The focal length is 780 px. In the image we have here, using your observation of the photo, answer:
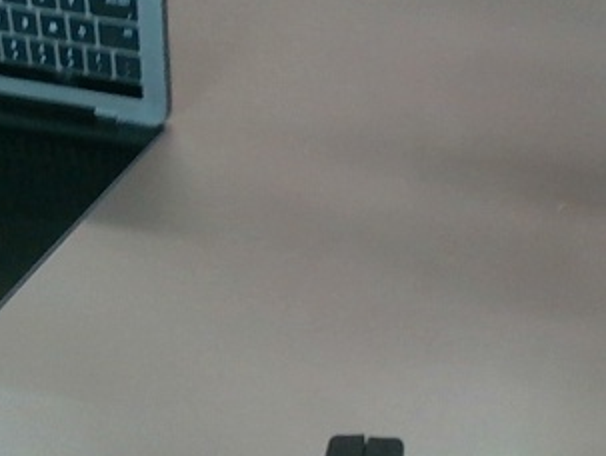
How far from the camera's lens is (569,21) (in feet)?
1.34

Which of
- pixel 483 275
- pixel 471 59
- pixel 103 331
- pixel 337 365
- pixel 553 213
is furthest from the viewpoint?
pixel 103 331

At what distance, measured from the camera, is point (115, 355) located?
633 millimetres

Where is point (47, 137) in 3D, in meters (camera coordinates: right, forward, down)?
(-0.157, 0.509, -0.057)

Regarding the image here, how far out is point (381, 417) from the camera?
589mm

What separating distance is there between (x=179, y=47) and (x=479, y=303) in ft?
0.83

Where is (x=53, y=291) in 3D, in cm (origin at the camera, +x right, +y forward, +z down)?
(-18.5, 61.8, 4.7)

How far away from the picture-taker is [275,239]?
535 mm

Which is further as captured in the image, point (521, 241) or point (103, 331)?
point (103, 331)

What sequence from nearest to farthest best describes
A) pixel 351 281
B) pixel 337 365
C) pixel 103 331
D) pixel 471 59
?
pixel 471 59 → pixel 351 281 → pixel 337 365 → pixel 103 331

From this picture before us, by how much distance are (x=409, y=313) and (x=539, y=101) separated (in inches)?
7.00

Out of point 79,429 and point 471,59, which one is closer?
point 471,59

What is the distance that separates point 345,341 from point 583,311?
17.0 centimetres

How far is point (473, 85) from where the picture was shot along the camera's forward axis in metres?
0.44

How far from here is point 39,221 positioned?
0.43 metres

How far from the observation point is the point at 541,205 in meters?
0.47

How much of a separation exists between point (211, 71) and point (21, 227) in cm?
14.5

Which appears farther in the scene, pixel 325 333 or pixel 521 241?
pixel 325 333

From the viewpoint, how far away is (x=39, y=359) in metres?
0.66

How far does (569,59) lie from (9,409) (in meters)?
0.55

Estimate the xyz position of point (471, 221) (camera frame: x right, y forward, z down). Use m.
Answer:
(0.108, 0.486, -0.004)

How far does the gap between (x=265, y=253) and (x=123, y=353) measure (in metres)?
0.16

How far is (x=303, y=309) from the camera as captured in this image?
558 mm
